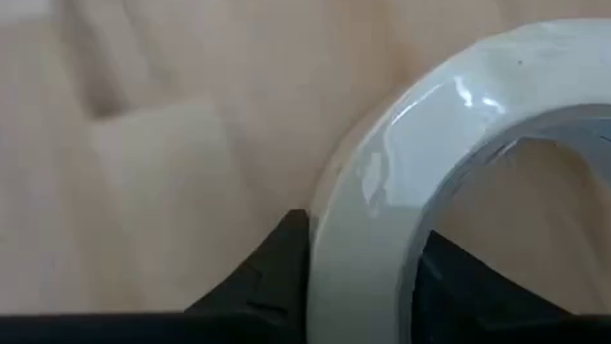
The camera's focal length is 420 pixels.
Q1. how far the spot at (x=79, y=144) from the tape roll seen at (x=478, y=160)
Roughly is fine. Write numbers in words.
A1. nine centimetres

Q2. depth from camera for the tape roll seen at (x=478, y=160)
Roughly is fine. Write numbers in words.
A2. eight centimetres

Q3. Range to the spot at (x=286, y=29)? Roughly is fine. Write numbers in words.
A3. eleven centimetres

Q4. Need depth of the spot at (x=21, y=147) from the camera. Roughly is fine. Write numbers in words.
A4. ten centimetres

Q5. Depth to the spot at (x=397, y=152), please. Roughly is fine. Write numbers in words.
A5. eight centimetres

